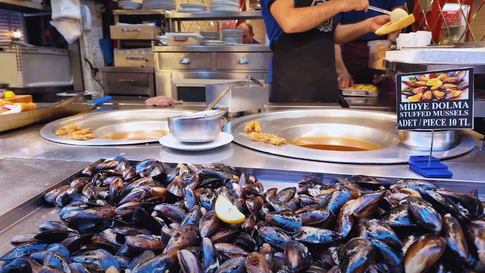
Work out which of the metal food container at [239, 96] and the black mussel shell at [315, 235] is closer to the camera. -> black mussel shell
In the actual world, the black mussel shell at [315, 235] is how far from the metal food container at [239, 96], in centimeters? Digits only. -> 72.3
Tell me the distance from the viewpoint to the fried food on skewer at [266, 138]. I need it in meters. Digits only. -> 0.912
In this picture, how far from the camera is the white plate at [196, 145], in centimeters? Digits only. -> 84.7
